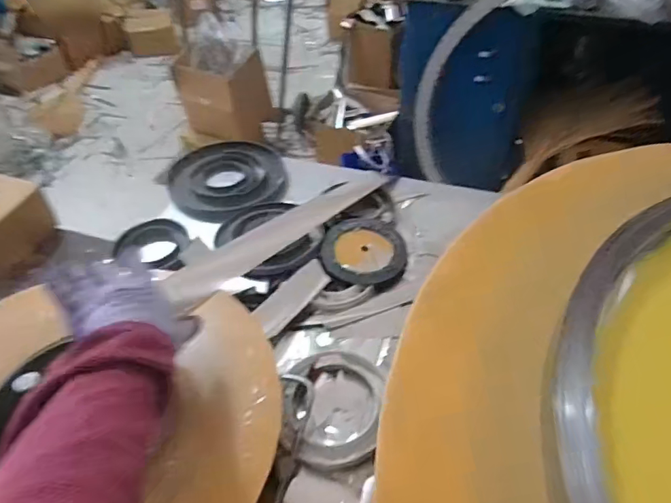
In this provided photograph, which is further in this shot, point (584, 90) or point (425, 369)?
point (584, 90)

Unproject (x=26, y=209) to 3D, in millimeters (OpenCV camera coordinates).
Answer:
(-885, -120, 1510)

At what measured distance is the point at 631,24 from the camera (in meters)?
1.399

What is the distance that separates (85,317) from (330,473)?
0.910 ft

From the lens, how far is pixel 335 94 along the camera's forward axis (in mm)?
1995

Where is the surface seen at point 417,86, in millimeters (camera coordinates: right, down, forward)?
(275, -548, 1671)

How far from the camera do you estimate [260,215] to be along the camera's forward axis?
0.762 meters

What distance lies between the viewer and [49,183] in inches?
77.24

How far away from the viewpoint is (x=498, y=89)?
1.624m

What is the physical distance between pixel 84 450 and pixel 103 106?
8.136 ft

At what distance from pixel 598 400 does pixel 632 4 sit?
1.079 m

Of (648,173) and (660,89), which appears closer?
(648,173)

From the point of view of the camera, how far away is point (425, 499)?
1.435 feet

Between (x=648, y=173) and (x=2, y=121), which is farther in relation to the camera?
(x=2, y=121)

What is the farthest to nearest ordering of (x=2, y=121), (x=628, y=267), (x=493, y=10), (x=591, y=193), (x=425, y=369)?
1. (x=2, y=121)
2. (x=493, y=10)
3. (x=591, y=193)
4. (x=628, y=267)
5. (x=425, y=369)

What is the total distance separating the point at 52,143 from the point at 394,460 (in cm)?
226.5

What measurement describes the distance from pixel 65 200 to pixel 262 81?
2.749 ft

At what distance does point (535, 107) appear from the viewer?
1884 mm

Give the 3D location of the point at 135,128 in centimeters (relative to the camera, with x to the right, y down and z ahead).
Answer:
(-88.3, -54.4, 230.2)

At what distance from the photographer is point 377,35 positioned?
2.082 m

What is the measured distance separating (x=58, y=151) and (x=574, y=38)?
2088 mm

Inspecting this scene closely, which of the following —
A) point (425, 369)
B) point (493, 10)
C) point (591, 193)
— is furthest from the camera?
point (493, 10)

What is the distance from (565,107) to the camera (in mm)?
1782
